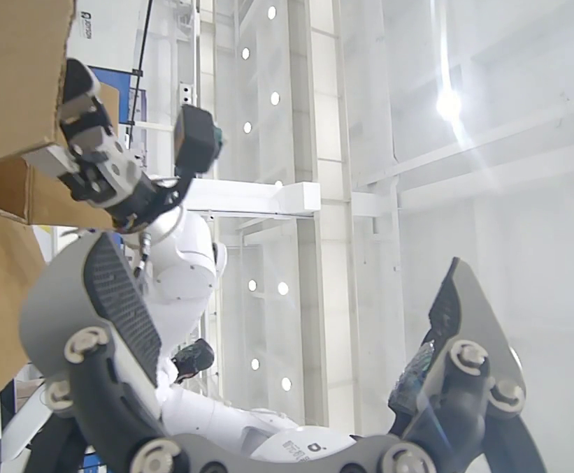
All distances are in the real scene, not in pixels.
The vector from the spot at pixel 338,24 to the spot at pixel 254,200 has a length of 284.3 centimetres.
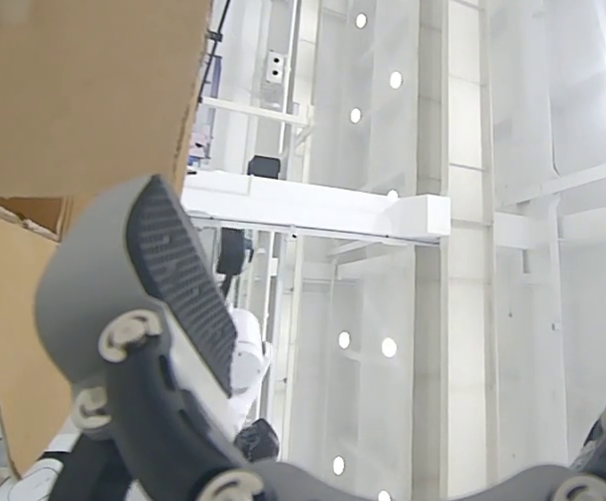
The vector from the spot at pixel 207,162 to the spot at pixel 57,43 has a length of 642.7 centimetres.
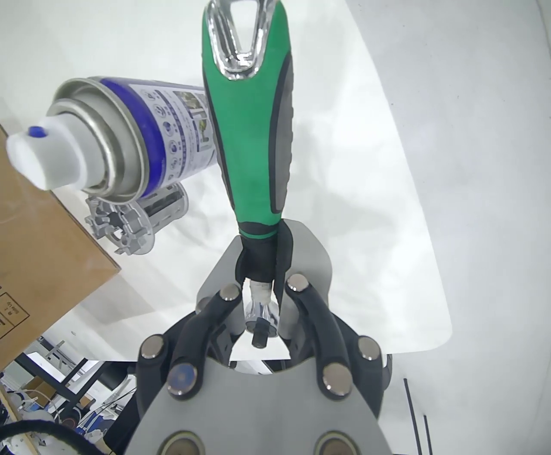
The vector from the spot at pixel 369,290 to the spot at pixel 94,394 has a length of 200.3 centimetres.
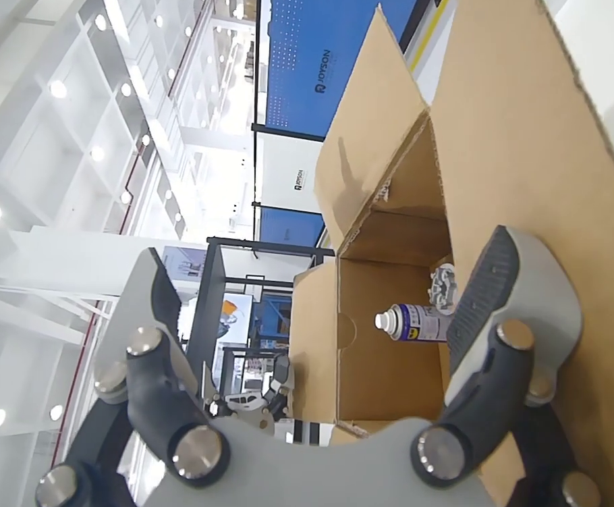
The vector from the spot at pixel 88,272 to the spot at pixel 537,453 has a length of 369.8 centimetres.
